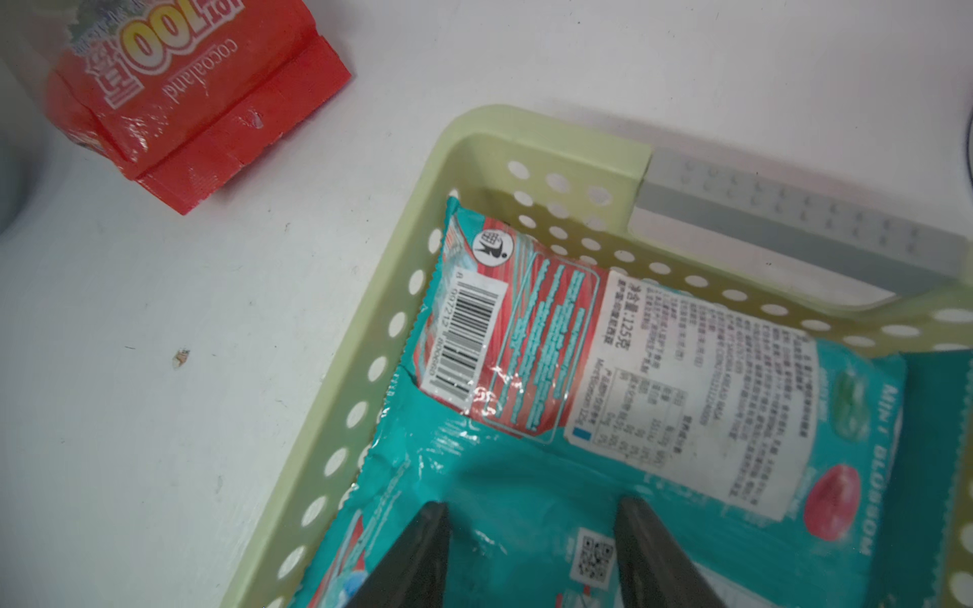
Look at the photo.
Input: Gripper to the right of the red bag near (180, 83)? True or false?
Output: True.
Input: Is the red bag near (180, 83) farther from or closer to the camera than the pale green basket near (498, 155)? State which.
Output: farther
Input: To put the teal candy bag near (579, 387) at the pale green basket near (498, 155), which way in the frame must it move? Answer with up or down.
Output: up
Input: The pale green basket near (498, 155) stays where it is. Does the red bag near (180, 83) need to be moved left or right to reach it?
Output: right
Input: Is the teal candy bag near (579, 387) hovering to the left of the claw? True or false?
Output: False.
